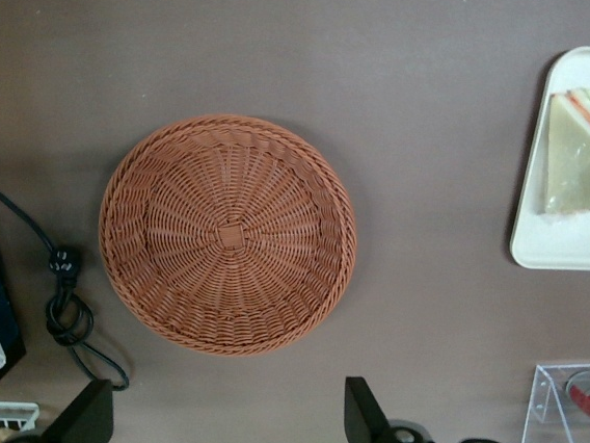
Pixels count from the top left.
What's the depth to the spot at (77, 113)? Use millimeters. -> roughly 463 mm
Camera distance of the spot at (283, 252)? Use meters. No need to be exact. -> roughly 0.51 m
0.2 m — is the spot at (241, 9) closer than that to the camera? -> no
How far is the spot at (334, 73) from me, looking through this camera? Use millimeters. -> roughly 458 mm
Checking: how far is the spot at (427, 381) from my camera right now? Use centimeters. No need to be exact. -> roughly 59 cm
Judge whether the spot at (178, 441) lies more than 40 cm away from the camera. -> yes
